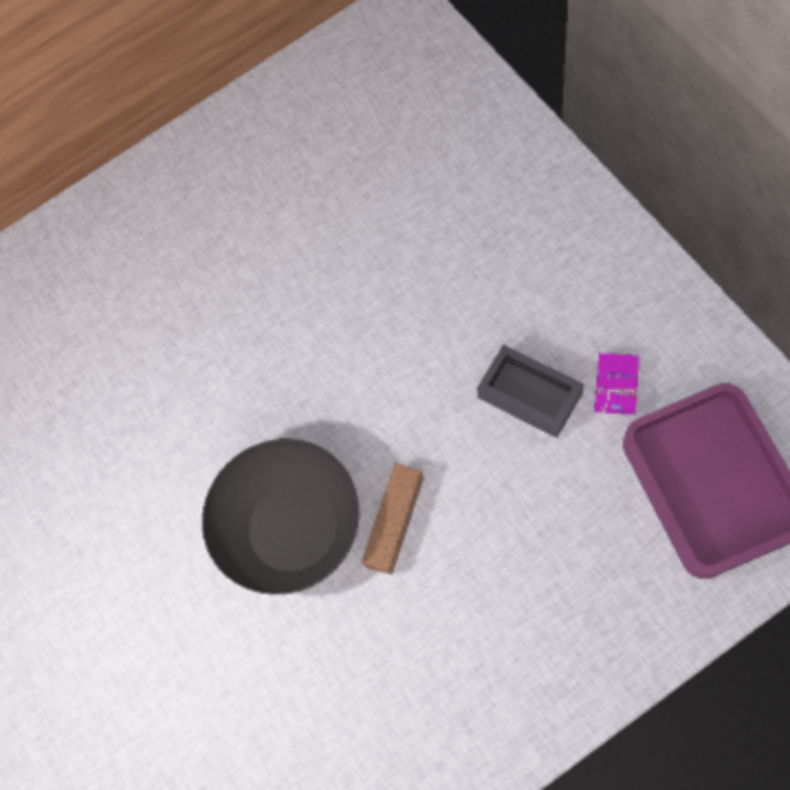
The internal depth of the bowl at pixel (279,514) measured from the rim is 5 centimeters.
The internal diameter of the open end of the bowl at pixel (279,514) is 16 centimeters.
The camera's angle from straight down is 23 deg.
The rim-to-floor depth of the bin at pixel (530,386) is 2 centimeters.
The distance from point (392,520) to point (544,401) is 20 centimeters.
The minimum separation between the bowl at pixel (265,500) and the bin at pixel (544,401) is 16 centimeters.
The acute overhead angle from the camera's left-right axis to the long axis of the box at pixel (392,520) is 72 deg.
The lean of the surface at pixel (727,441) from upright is 90 deg.
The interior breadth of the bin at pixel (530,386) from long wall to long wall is 4 centimeters.
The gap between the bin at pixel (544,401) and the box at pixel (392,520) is 10 centimeters.
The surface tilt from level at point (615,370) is 0 deg.
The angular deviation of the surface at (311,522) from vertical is 90 deg.
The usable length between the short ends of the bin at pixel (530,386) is 8 centimeters.
